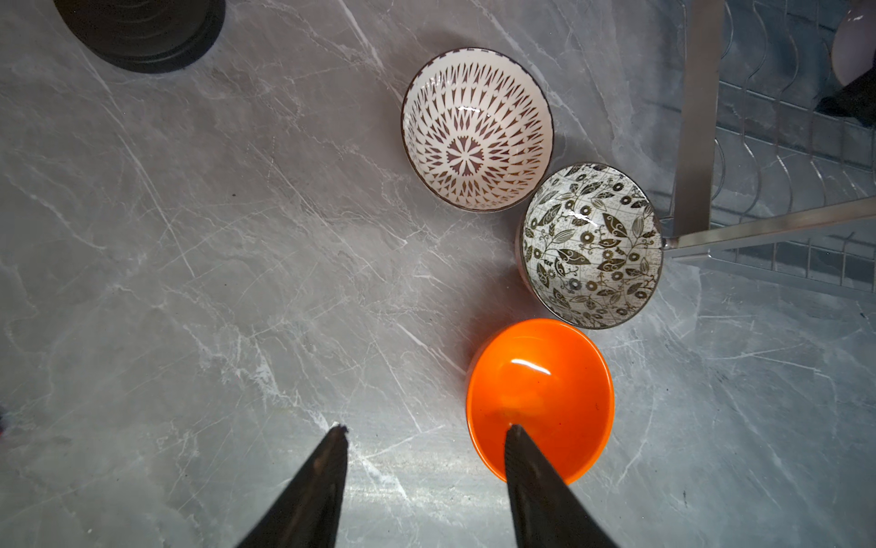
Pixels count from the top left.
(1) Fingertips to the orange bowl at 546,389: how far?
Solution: 0.19 m
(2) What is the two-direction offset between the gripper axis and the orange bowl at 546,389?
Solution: 0.10 m to the right, then 0.11 m down
